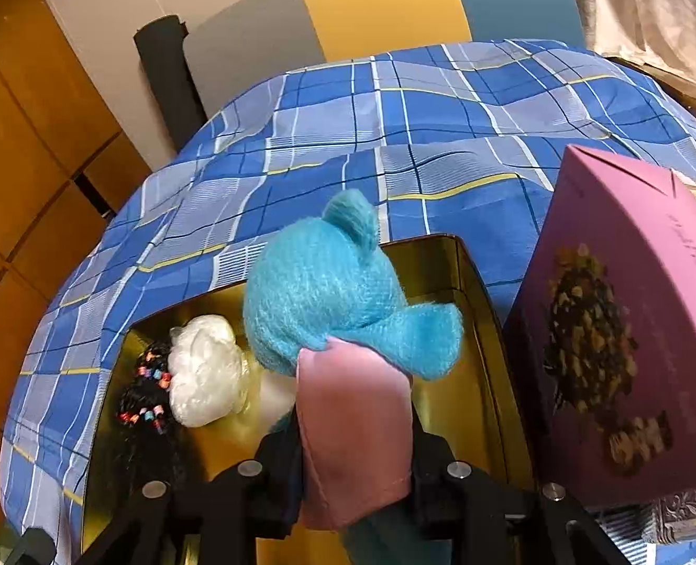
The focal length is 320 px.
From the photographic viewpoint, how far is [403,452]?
0.272 feet

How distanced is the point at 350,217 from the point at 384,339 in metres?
0.044

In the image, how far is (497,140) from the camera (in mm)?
331

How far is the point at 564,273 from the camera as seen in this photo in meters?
0.094

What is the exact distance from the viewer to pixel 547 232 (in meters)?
0.105

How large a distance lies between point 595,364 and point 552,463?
5.0 centimetres

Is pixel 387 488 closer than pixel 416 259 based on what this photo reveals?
Yes

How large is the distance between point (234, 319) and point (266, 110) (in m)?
0.487

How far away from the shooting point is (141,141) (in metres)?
1.080

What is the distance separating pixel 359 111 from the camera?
1.501 ft

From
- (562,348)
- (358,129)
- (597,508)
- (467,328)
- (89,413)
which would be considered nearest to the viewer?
(597,508)

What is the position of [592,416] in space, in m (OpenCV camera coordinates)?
(0.076, 0.038, 0.072)

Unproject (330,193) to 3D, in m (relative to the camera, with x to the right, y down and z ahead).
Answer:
(-0.018, -0.095, 0.334)

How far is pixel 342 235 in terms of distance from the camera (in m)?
0.113

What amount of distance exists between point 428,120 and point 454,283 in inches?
13.09

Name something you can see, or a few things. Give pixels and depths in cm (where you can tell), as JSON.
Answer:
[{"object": "blue plush bear", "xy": [324, 297], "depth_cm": 10.3}, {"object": "purple gift box", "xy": [659, 323]}]

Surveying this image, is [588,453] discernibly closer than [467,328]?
Yes

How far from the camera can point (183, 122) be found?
876 mm
